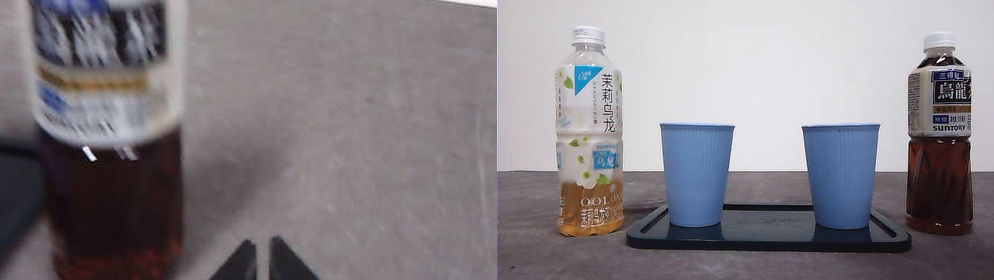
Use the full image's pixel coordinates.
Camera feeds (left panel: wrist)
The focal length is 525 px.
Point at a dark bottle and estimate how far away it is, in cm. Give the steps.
Position in the image: (107, 85)
Edges: (28, 85), (185, 67)
Apparent span = √((185 − 28)² + (85 − 67)²) = 158 px
Real span ≈ 6.0 cm
Depth = focal length × real span / apparent span = 525 × 6.0 / 158 = 19.9 cm
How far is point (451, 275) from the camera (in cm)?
30.4
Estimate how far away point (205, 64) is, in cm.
48.2
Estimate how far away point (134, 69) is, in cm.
19.2
